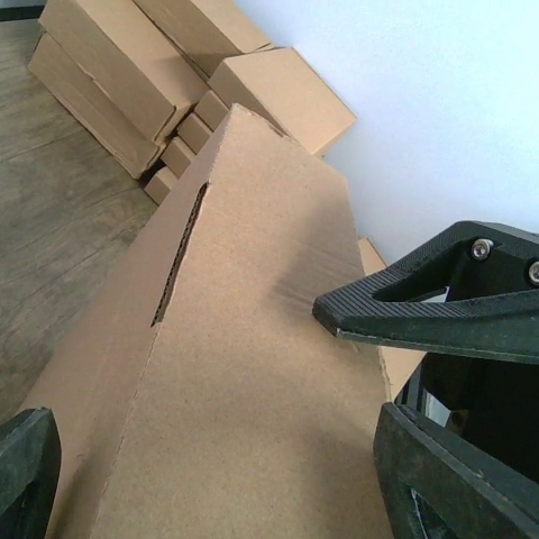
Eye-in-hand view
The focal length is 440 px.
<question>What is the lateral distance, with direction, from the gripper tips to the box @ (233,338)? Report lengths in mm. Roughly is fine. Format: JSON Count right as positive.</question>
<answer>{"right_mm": 4}</answer>
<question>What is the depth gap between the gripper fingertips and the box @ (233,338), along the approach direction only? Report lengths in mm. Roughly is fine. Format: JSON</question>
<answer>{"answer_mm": 20}</answer>
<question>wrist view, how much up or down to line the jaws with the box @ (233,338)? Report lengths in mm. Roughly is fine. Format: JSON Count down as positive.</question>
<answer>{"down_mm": -11}</answer>
